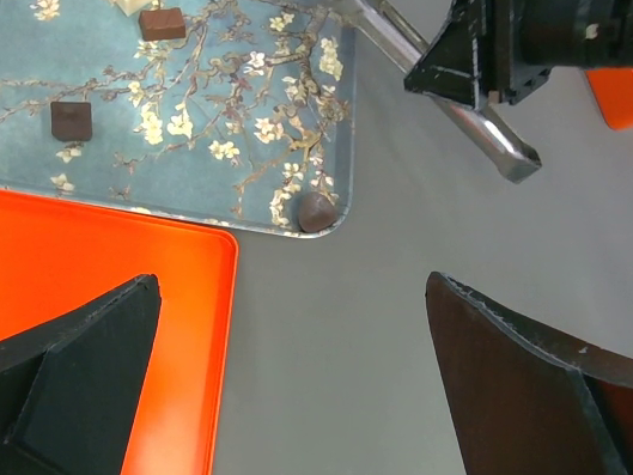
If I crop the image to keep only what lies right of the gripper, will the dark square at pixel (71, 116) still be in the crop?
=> no
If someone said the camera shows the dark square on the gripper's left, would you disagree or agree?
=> agree
